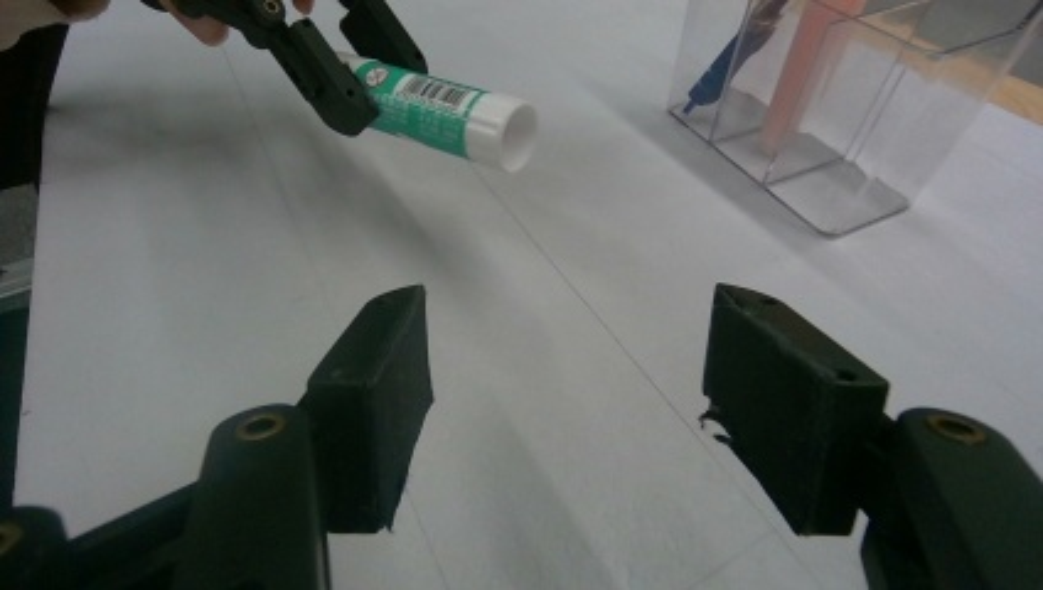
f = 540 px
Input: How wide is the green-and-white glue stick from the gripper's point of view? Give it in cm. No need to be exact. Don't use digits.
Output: two centimetres
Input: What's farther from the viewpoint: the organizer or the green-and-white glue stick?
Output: the organizer
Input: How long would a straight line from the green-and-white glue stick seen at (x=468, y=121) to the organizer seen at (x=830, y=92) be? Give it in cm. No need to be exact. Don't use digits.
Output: fifteen centimetres
